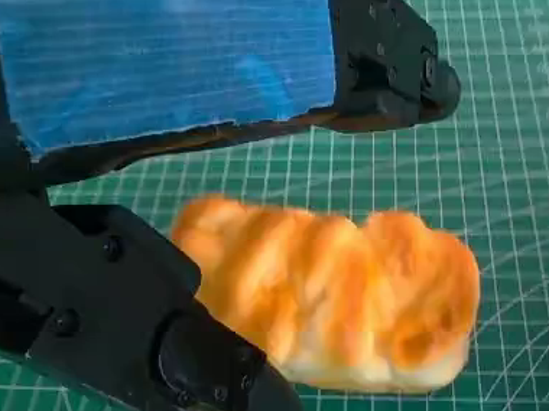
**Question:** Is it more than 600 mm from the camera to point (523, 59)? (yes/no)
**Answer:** no

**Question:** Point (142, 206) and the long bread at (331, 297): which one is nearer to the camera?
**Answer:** It looks like the long bread at (331, 297) is nearer.

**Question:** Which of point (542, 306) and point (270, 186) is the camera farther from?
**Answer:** Point (270, 186).

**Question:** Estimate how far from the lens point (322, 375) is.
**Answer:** Estimated at 187 mm.

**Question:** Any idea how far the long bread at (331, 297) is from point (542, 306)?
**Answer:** Around 91 mm.

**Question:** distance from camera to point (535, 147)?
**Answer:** It's roughly 250 mm from the lens.

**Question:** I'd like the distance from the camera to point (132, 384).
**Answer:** About 86 mm from the camera.

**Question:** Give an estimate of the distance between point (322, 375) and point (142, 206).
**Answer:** Roughly 121 mm in a straight line.

